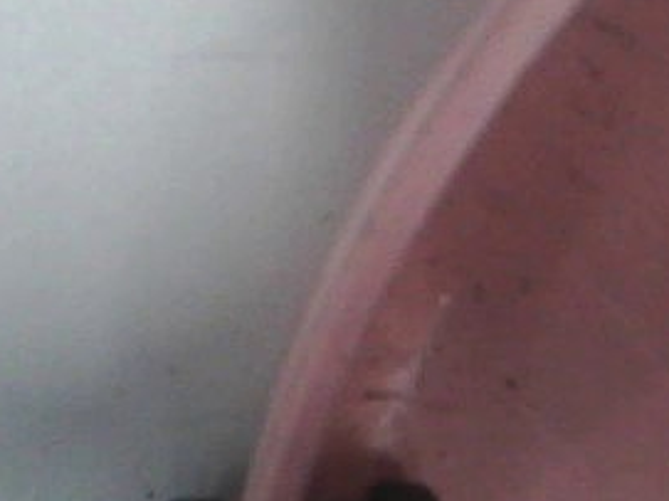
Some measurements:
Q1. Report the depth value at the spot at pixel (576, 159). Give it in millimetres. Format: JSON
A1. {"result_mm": 105}

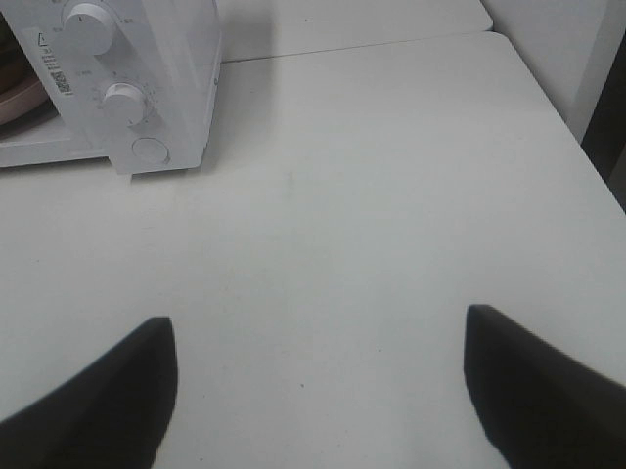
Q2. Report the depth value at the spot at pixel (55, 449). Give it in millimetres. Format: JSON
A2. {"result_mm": 66}

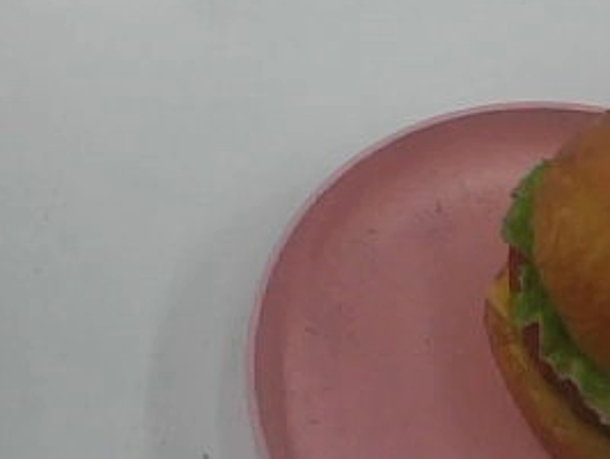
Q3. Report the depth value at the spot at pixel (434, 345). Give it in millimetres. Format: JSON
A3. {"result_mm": 379}

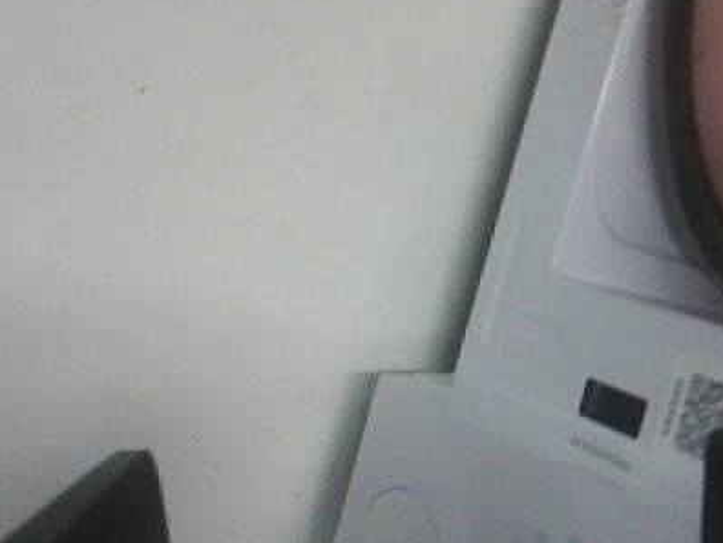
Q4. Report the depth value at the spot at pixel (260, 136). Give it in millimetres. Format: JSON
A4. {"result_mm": 263}

